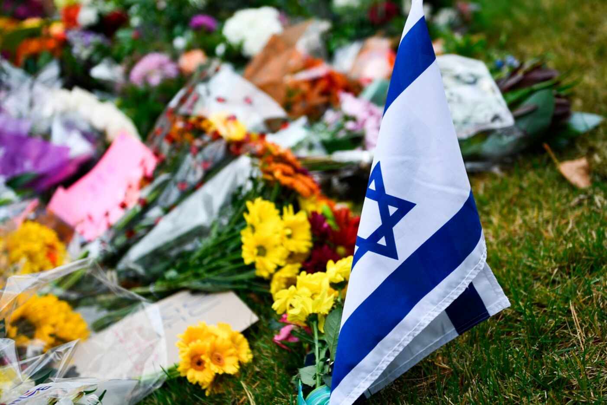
1. Could you tell me the width of the blue stripe on flag near 406,288?
46 millimeters
2. Looking at the green flower stem near 317,353, how wide is it?
7 millimeters
